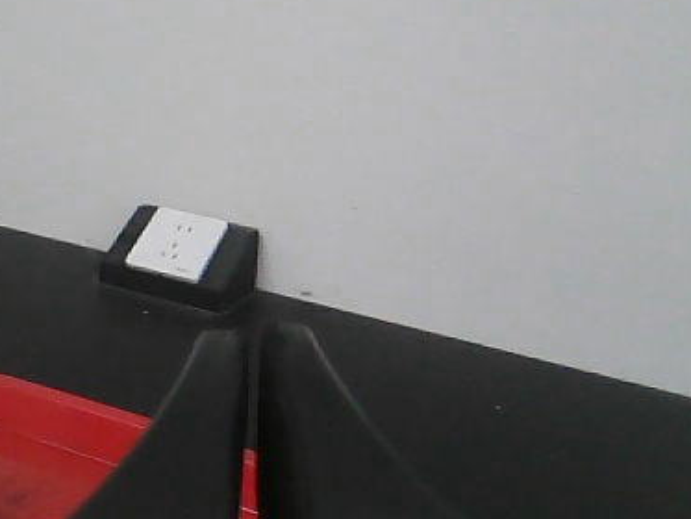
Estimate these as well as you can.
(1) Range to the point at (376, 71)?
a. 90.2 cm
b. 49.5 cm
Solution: a. 90.2 cm
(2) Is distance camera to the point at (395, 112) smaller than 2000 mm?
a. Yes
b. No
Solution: a. Yes
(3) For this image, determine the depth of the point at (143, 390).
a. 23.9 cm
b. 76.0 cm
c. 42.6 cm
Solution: b. 76.0 cm
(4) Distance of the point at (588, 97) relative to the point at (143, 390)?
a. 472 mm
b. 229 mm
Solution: a. 472 mm
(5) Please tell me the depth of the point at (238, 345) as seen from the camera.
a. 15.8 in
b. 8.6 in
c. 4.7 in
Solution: c. 4.7 in
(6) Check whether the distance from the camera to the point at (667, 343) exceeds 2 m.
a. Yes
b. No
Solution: b. No
